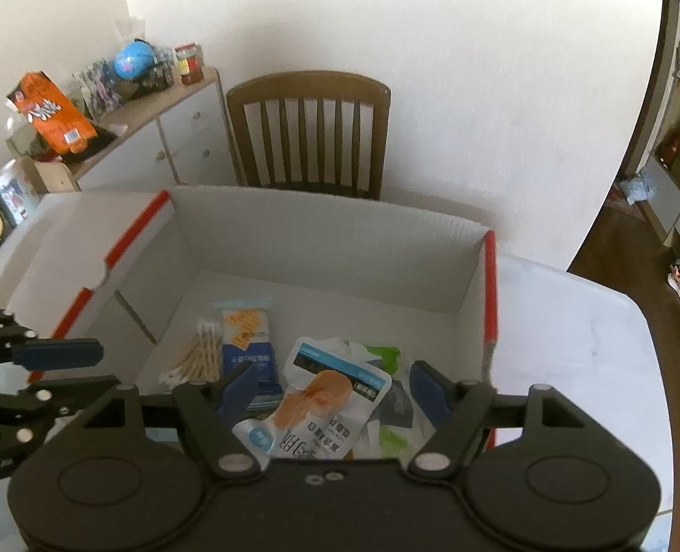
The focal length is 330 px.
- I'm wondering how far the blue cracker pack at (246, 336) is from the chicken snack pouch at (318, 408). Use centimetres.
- Straight line: 9.1cm.
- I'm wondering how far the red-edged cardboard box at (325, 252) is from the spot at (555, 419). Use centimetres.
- Straight line: 23.3cm.
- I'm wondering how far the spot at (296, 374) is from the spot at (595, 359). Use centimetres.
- Straight line: 29.6cm.
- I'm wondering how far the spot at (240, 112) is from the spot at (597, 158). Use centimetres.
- Straight line: 107.4cm.
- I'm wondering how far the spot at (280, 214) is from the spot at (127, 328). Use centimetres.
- Straight line: 16.8cm.
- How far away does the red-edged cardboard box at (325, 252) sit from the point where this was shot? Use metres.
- 0.284m or so.
